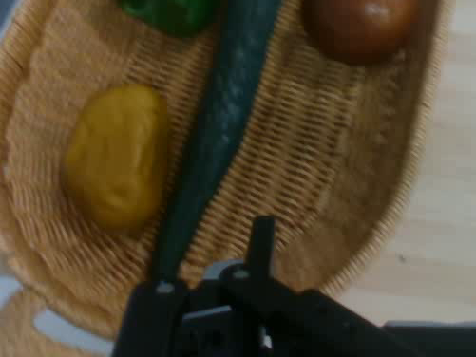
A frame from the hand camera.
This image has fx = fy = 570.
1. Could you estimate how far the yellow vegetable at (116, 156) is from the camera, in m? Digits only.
0.360
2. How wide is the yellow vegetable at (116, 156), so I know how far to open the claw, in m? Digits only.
0.065
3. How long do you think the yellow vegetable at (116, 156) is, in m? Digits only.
0.095
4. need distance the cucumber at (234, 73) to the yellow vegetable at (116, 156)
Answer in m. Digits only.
0.091
